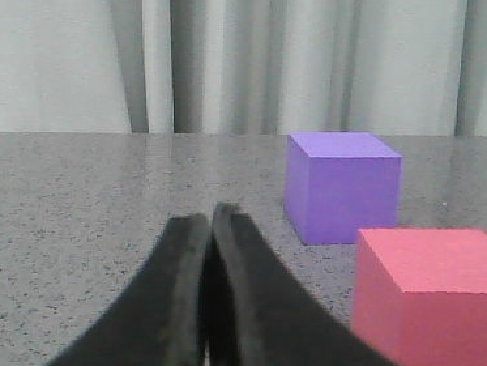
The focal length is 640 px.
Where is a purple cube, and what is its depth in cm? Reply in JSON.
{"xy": [341, 175], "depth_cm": 40.9}
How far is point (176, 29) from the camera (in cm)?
67.5
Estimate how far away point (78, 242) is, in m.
0.411
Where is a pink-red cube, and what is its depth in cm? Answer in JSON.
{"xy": [448, 306], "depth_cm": 24.6}
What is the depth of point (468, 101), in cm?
72.1
